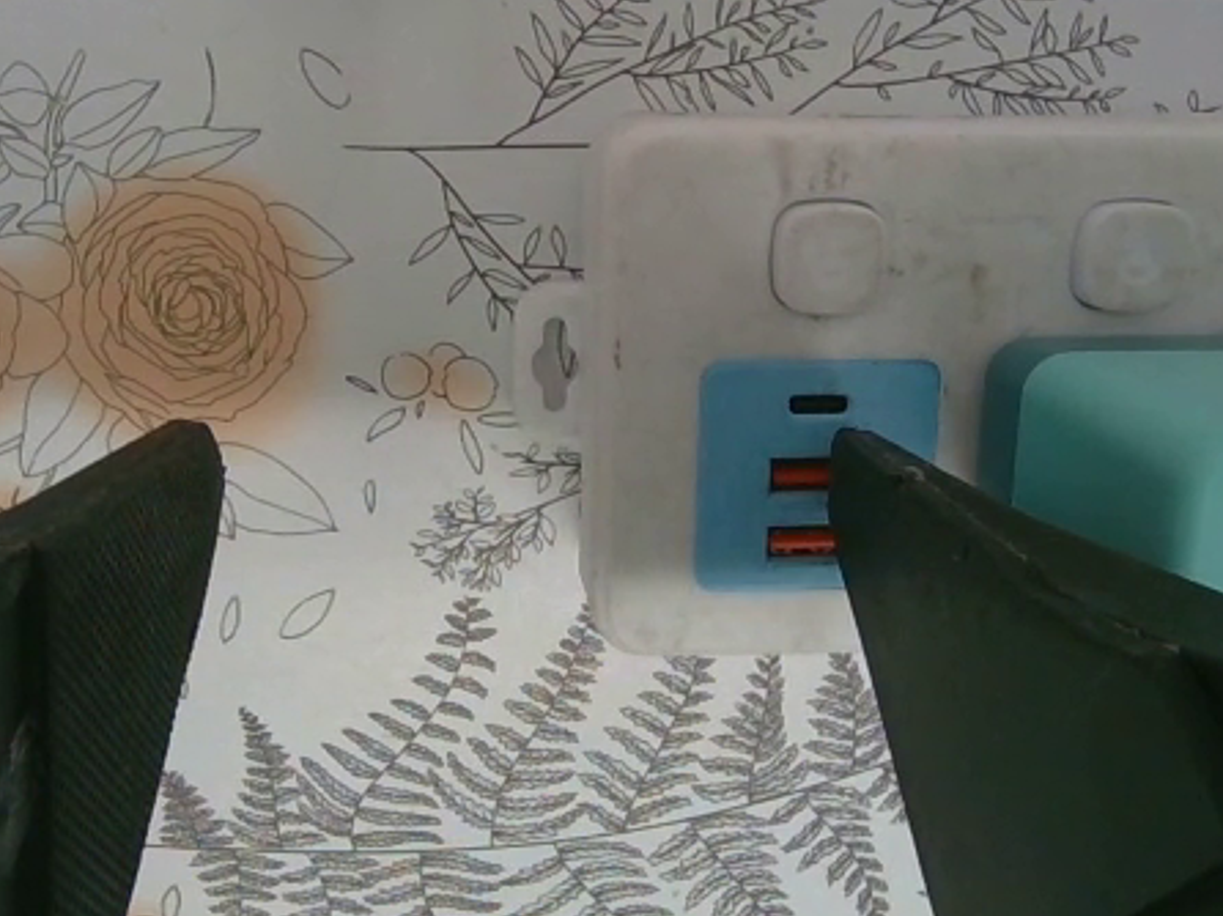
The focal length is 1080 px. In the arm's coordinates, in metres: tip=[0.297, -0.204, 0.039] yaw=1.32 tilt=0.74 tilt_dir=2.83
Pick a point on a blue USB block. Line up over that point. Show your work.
Blue USB block: pixel (821, 470)
Spot straight below the gripper: (512, 400)
Gap right in the image: about 0.042 m
Gap up in the image: about -0.003 m
Image right, in the arm's axes = (cos(yaw), sin(yaw)) = (cos(1.32), sin(1.32)) = (0.248, 0.969)
Image up, in the arm's axes = (-sin(yaw), cos(yaw)) = (-0.969, 0.248)
Move = gap right * image right + gap up * image up = 0.042 * (0.248, 0.969) + (-0.003) * (-0.969, 0.248) = (0.013, 0.040) m
Target = tip + move = (0.297, -0.204) + (0.013, 0.040) = (0.310, -0.164) m
Length of the move = sqrt(0.013^2 + 0.040^2) = 0.042 m
Lined up already (within 0.02 m)? 0.042 >= 0.02, so no
